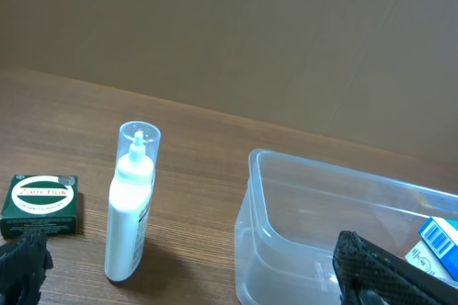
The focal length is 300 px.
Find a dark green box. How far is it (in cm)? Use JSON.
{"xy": [40, 208], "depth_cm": 27.4}
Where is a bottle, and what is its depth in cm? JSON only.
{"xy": [131, 185], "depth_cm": 21.2}
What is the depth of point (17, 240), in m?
0.082
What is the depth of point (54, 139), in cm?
41.8
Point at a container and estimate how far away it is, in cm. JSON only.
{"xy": [312, 199], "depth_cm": 32.9}
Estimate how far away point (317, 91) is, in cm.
58.0
